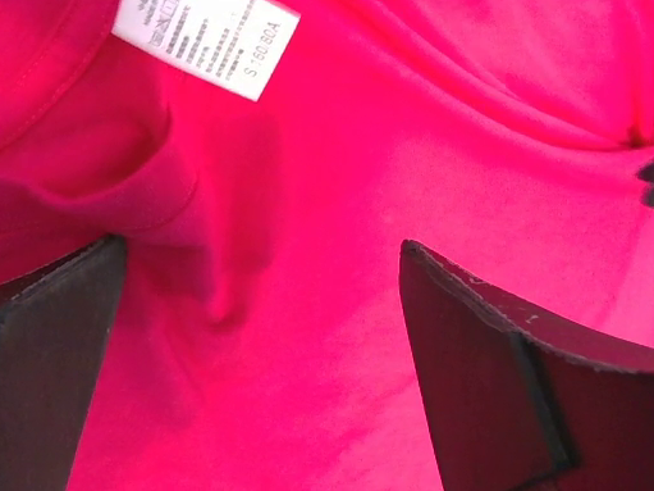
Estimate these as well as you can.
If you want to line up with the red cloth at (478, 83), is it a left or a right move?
Right

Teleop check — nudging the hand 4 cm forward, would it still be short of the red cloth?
Yes

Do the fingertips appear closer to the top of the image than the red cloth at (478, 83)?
No

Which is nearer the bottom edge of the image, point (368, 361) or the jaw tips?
Point (368, 361)

